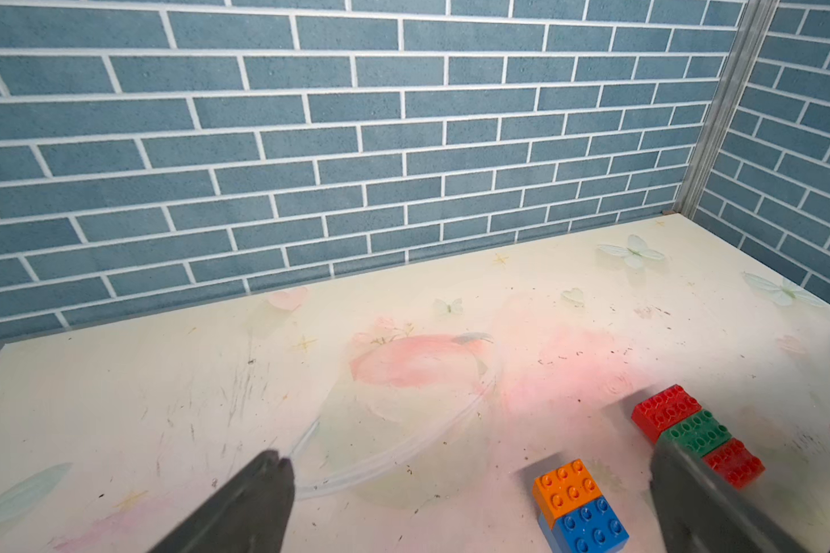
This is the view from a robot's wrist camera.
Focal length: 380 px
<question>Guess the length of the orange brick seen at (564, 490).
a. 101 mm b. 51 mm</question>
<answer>b</answer>
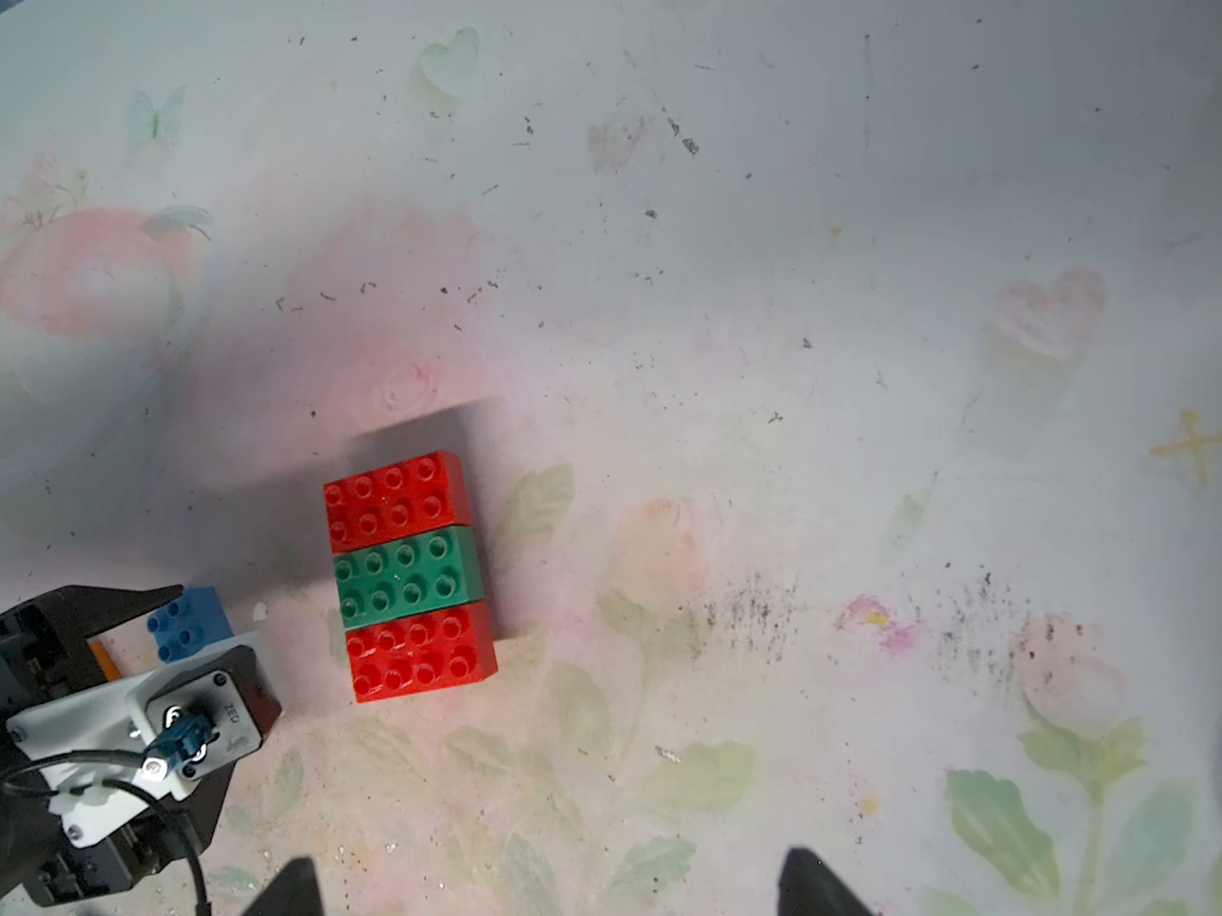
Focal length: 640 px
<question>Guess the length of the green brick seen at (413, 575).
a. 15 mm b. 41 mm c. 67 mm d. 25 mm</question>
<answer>c</answer>
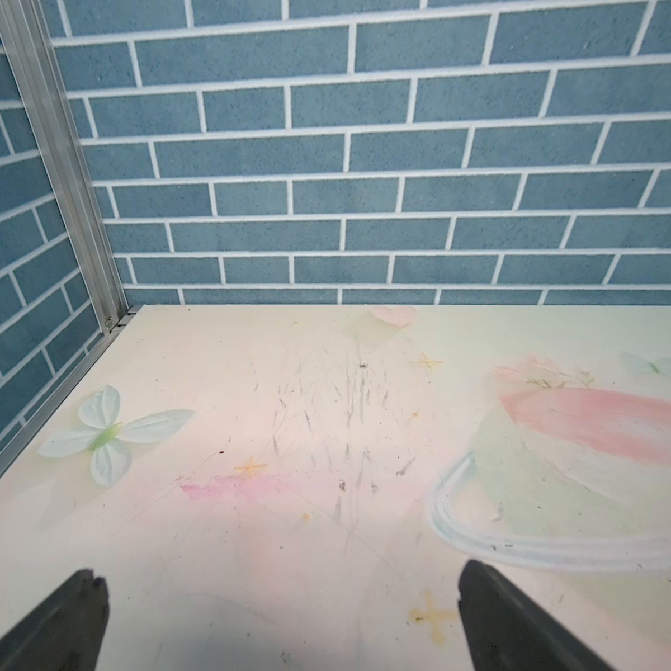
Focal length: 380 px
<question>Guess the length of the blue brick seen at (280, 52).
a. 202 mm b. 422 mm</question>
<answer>a</answer>
